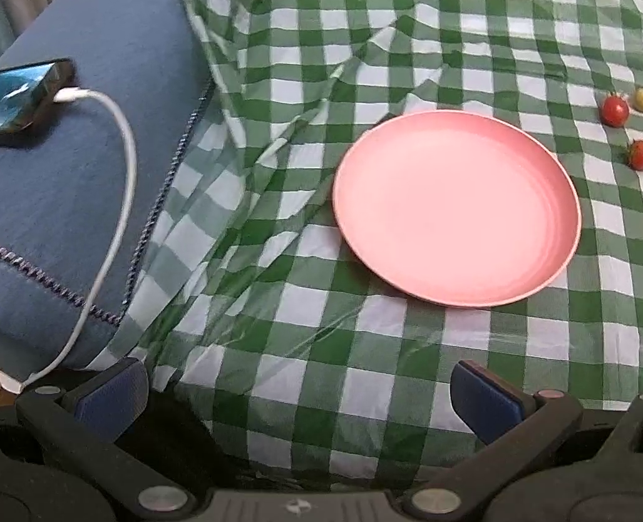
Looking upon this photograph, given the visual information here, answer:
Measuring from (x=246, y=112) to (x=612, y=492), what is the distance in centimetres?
45.0

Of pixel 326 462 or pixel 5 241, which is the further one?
pixel 326 462

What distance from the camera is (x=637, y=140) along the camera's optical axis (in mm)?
367

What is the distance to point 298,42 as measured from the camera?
501 mm

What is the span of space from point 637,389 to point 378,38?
43.8 cm

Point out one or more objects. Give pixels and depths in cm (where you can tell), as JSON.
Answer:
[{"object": "white charging cable", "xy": [118, 234]}, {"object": "blue cushioned armrest", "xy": [27, 208], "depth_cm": 24.1}]

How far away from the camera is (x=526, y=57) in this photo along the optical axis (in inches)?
18.67

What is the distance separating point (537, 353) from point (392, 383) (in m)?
0.107

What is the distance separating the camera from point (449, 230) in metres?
0.360

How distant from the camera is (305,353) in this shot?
32.2 centimetres

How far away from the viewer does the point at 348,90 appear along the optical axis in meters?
0.467

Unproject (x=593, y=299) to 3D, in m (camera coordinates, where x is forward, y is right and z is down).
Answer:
(0.313, 0.209, 0.030)

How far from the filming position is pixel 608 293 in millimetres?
312

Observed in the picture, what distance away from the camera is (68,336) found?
25.2 centimetres

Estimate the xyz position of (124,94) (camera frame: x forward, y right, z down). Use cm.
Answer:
(31.6, -14.9, -12.6)

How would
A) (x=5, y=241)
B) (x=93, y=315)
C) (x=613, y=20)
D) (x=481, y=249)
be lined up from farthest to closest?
(x=613, y=20), (x=481, y=249), (x=93, y=315), (x=5, y=241)

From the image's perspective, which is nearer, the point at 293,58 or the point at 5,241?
the point at 5,241

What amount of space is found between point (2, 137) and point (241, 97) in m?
0.230
